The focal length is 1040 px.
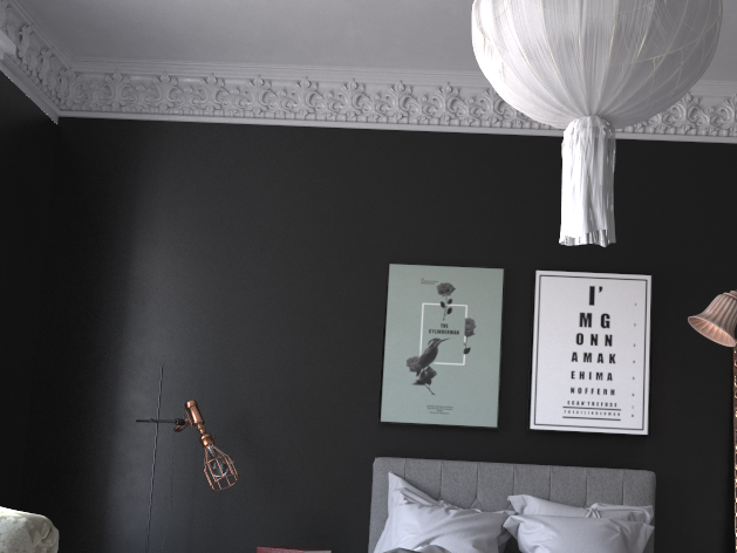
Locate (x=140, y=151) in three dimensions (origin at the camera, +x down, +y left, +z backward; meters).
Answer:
(-0.84, 1.56, -7.28)

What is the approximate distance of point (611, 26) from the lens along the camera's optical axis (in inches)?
118

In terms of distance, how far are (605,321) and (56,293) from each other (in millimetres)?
3665

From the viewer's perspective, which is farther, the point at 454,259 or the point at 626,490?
the point at 454,259

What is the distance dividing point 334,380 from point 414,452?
0.71 metres

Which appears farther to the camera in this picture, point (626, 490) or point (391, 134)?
point (391, 134)

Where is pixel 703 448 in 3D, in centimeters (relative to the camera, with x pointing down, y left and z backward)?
(111, -217, -656)

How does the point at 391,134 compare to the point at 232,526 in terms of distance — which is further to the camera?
the point at 391,134

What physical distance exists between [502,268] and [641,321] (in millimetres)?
975

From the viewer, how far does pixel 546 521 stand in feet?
19.5

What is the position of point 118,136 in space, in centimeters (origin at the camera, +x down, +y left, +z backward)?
(-95, 170, -731)

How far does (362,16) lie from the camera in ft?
21.1

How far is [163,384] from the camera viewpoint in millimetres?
6921

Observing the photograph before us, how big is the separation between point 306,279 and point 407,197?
2.87 ft

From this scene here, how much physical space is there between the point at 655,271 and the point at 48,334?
4069 millimetres

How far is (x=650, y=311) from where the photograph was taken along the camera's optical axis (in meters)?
6.72

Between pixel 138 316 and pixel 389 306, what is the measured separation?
66.3 inches

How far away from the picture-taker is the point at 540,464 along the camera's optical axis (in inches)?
261

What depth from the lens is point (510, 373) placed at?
6762mm

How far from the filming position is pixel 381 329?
6.89 metres

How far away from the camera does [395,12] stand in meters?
6.34
